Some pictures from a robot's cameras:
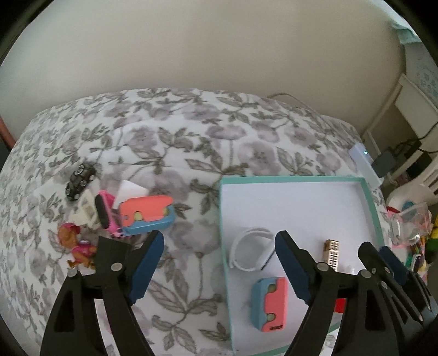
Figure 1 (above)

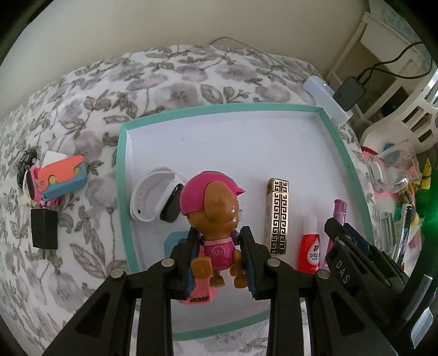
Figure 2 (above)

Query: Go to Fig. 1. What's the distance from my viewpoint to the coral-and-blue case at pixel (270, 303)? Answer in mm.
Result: 151 millimetres
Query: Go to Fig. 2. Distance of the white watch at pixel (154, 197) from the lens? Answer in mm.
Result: 168 millimetres
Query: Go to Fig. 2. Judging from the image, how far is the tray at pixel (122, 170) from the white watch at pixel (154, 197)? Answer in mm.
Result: 45 millimetres
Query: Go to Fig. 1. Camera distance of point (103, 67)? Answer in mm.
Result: 308 millimetres
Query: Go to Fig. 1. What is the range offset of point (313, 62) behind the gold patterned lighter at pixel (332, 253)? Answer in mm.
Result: 101 millimetres
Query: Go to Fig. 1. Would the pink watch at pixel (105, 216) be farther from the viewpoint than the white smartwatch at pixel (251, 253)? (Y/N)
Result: N
